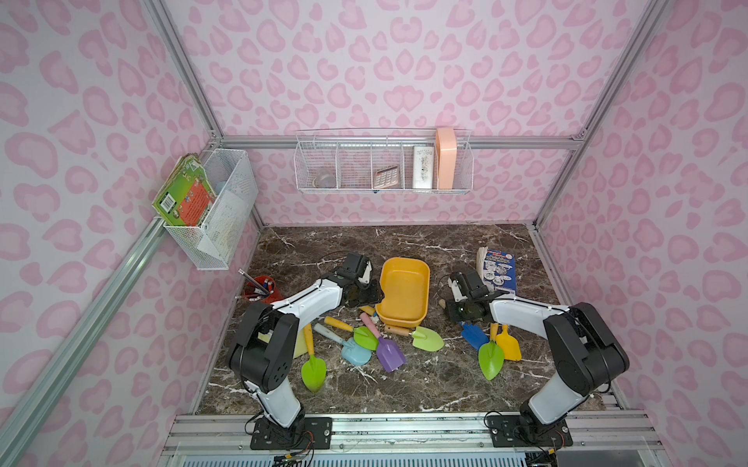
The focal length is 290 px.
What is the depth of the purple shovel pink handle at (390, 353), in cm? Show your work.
Opposite edges: (382, 338), (397, 368)
Actual size ≈ 9.5 cm
Size in pixels = √((397 − 382)² + (368 − 338)²) = 34 px
Depth = focal length × actual size ÷ size in pixels = 290 × 9.5 ÷ 34 = 81.0 cm
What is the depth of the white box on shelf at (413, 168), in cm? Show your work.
Opposite edges: (413, 146), (413, 189)
Actual size ≈ 13.8 cm
Size in pixels = 189 − 146 = 43 px
Depth = focal length × actual size ÷ size in pixels = 290 × 13.8 ÷ 43 = 93.1 cm
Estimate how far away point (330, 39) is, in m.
0.78
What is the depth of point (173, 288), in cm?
78.4
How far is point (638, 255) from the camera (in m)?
0.81
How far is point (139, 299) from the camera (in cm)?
68.3
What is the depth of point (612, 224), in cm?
89.1
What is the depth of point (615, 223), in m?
0.88
